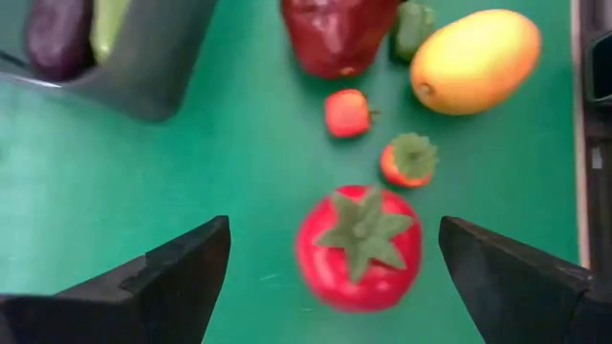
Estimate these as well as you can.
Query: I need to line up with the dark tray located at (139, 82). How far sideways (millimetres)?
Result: Roughly 108 millimetres to the left for the dark tray located at (139, 82).
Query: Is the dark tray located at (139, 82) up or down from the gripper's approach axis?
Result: To aim directly at the dark tray located at (139, 82), the end effector must shift, in its own frame, up.
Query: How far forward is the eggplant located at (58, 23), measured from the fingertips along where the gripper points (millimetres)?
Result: Approximately 119 millimetres.
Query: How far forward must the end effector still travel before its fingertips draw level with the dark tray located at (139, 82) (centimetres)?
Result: Around 8.7 centimetres forward.
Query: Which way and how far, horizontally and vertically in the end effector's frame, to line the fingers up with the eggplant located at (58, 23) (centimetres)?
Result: The in-plane displacement from the gripper axis to the eggplant located at (58, 23) amounts to 16.9 centimetres to the left and 8.0 centimetres up.
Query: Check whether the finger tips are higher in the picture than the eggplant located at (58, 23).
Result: No.
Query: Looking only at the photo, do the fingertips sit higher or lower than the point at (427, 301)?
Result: In the photo, the fingertips appear higher than the point at (427, 301).
